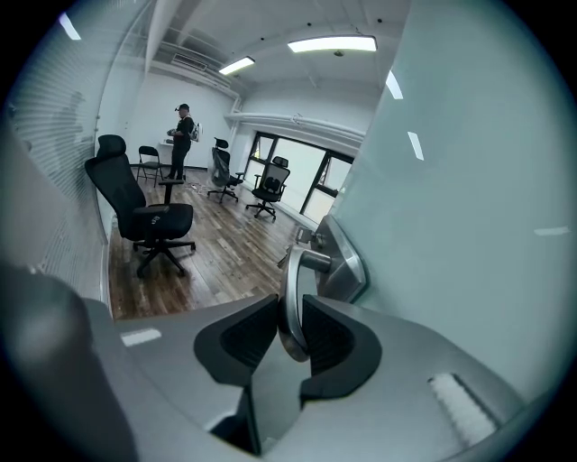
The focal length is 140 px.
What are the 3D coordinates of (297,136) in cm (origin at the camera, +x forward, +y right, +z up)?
(276.8, 16.1, 207.4)

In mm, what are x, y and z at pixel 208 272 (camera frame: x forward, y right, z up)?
(1107, -742, -413)

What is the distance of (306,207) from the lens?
3139 millimetres

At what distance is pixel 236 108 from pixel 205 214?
11.422ft

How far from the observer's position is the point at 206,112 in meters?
2.670

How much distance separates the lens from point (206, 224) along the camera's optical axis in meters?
1.666

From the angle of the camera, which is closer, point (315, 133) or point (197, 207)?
point (197, 207)

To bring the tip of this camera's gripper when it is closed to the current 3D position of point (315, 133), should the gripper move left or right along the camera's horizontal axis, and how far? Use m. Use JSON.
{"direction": "right", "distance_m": 0.517}

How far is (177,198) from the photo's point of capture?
189.1cm

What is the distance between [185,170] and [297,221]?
3.381 m

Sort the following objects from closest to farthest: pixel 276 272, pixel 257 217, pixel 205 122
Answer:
pixel 276 272, pixel 257 217, pixel 205 122

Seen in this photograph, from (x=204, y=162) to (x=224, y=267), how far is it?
367.2 centimetres

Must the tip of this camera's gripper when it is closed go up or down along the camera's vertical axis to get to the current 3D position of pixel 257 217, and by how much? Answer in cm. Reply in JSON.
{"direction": "up", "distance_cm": 24.5}

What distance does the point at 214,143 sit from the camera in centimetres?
335.4

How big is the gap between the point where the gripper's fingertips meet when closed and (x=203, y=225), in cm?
191.0

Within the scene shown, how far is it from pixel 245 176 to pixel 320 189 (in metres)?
2.456

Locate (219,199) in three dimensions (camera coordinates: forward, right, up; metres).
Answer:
(2.425, -1.353, 0.537)

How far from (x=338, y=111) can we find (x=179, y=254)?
10.673ft

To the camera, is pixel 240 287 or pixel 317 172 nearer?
pixel 240 287

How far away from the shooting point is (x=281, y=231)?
231.0 cm

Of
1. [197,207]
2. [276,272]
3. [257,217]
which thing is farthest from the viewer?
[257,217]

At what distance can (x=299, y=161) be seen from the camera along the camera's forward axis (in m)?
2.996

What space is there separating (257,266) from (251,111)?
4.142 m

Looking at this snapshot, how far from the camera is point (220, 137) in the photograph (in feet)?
11.140

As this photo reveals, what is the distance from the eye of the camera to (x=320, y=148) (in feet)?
8.717

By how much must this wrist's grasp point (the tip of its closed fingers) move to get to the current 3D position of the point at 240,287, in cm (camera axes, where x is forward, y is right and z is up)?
(101.8, -43.7, -48.0)
